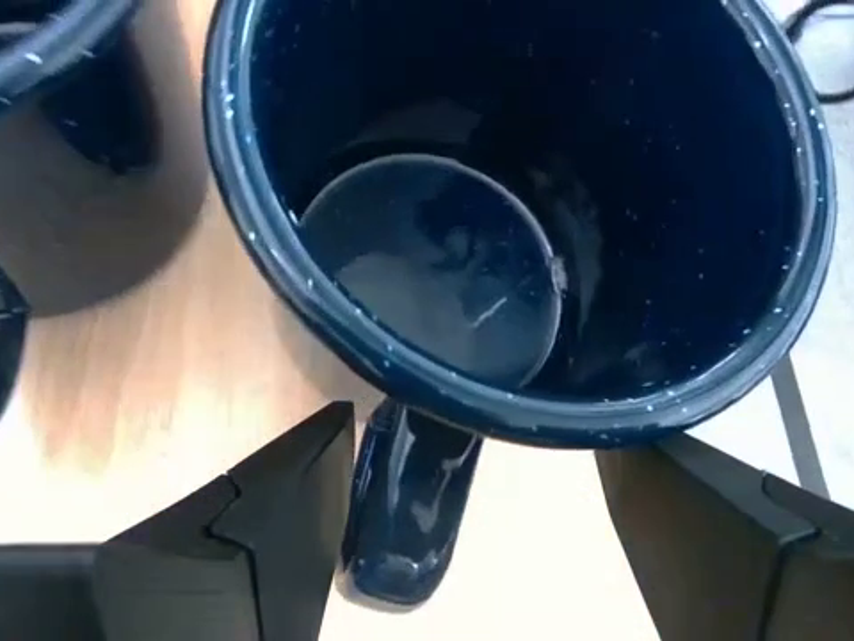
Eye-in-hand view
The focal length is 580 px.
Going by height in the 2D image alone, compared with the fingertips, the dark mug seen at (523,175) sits higher.
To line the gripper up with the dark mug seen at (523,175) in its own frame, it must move 1.5 inches up.
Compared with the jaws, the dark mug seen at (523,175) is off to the right.
